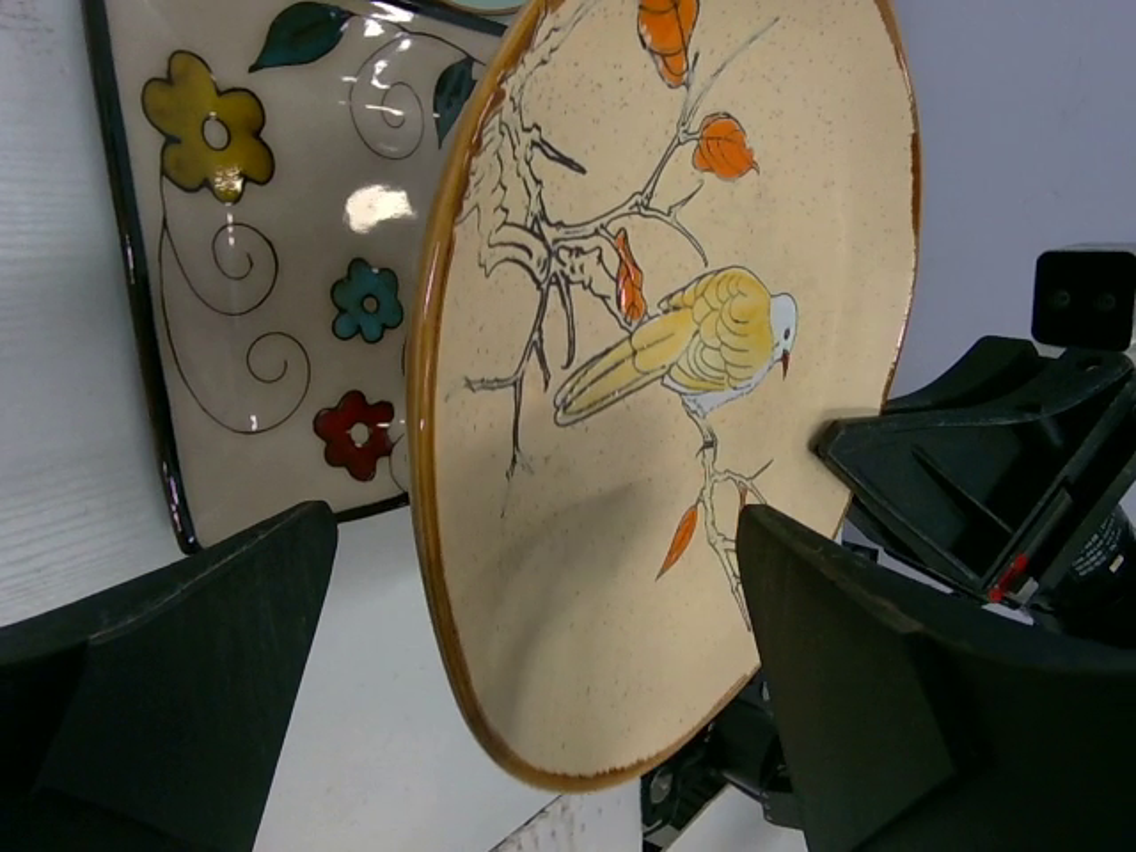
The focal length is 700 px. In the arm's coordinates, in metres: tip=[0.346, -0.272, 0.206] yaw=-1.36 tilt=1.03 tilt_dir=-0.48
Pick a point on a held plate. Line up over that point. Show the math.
Held plate: at (595, 480)
Where the gripper would land: (535, 515)
Gap right in the picture ≈ 0.011 m
Gap up in the picture ≈ 0.007 m
Picture right, in the arm's axes = (cos(yaw), sin(yaw)) = (cos(-1.36), sin(-1.36)) = (0.209, -0.978)
Picture up, in the arm's axes = (-sin(yaw), cos(yaw)) = (0.978, 0.209)
Move = gap right * picture right + gap up * picture up = 0.011 * (0.209, -0.978) + 0.007 * (0.978, 0.209) = (0.009, -0.009) m
Target = tip + move = (0.346, -0.272) + (0.009, -0.009) = (0.355, -0.281) m
Distance to move = sqrt(0.009^2 + (-0.009)^2) = 0.013 m
Lined up to begin with (within 0.02 m)? 0.013 < 0.02, so yes
